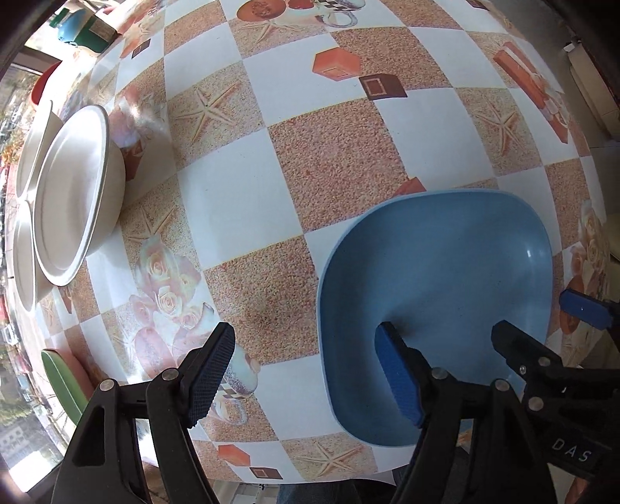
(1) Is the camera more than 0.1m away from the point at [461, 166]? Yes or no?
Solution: yes
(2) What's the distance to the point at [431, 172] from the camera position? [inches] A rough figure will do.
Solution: The depth is 6in.
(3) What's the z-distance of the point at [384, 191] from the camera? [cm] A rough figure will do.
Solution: Around 16cm.
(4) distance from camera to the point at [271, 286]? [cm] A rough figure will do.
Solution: Roughly 18cm.
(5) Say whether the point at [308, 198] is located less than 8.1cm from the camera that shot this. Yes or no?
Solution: no
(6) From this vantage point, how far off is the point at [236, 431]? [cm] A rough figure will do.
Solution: Maybe 20cm.
